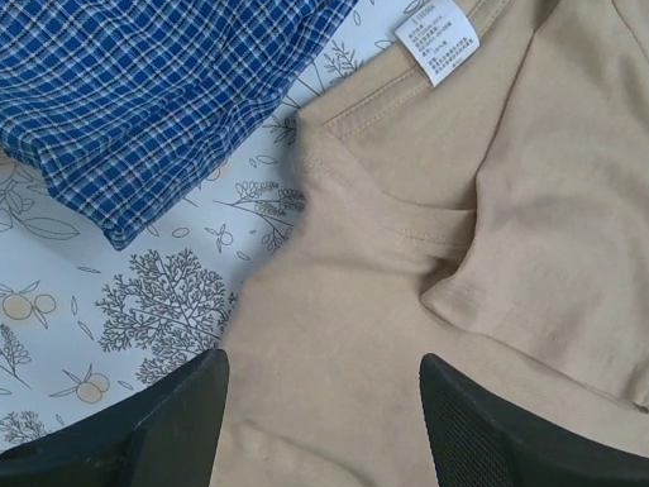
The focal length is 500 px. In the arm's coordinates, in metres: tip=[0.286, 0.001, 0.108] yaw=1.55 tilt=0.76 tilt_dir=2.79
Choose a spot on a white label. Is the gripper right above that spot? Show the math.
White label: pixel (439, 34)
Spot straight below the gripper: (266, 311)
Offset right in the picture ≈ 0.078 m
Offset up in the picture ≈ 0.126 m
Picture right, in the arm's axes = (cos(yaw), sin(yaw)) = (cos(1.55), sin(1.55)) = (0.021, 1.000)
Picture up, in the arm's axes = (-sin(yaw), cos(yaw)) = (-1.000, 0.021)
Move = offset right · picture right + offset up · picture up = 0.078 · (0.021, 1.000) + 0.126 · (-1.000, 0.021) = (-0.124, 0.081) m
New position = tip + move = (0.286, 0.001) + (-0.124, 0.081) = (0.162, 0.082) m
Length of the move = √((-0.124)² + 0.081²) = 0.148 m
Lined up (within 0.02 m)? 0.148 ≥ 0.02, so no
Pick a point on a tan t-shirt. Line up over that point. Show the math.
Tan t-shirt: pixel (582, 134)
Spot straight below the gripper: (266, 311)
Offset right in the picture ≈ 0.161 m
Offset up in the picture ≈ 0.086 m
Picture right, in the arm's axes = (cos(yaw), sin(yaw)) = (cos(1.55), sin(1.55)) = (0.021, 1.000)
Picture up, in the arm's axes = (-sin(yaw), cos(yaw)) = (-1.000, 0.021)
Move = offset right · picture right + offset up · picture up = 0.161 · (0.021, 1.000) + 0.086 · (-1.000, 0.021) = (-0.083, 0.163) m
New position = tip + move = (0.286, 0.001) + (-0.083, 0.163) = (0.203, 0.164) m
Length of the move = √((-0.083)² + 0.163²) = 0.183 m
Lined up before the move (within 0.02 m)? 0.183 ≥ 0.02, so no
